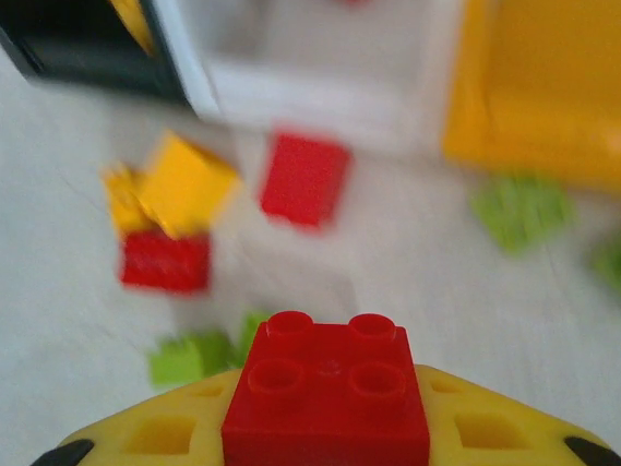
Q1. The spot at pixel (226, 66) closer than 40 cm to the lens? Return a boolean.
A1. True

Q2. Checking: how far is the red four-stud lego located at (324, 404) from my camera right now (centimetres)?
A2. 6.3

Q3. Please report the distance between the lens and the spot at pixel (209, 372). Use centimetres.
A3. 21.3

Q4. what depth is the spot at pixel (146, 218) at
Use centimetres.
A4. 23.1

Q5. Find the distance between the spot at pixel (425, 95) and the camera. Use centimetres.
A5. 15.7

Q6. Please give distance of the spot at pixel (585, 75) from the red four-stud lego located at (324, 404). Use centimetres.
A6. 19.0

